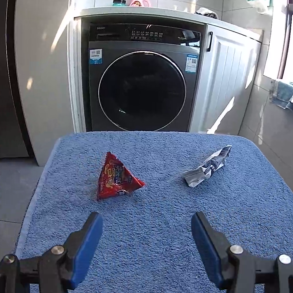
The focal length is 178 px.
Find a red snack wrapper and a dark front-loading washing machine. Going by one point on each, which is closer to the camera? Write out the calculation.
Red snack wrapper: pixel (118, 179), depth ≈ 30.6 cm
Dark front-loading washing machine: pixel (140, 80), depth ≈ 85.7 cm
Comparison: 30.6 < 85.7
Closer: red snack wrapper
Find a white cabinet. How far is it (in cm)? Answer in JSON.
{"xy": [231, 78], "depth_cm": 91.6}
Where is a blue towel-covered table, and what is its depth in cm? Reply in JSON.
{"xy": [149, 263], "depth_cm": 21.8}
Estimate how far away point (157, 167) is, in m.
0.378
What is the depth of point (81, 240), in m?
0.083
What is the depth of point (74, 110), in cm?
88.9
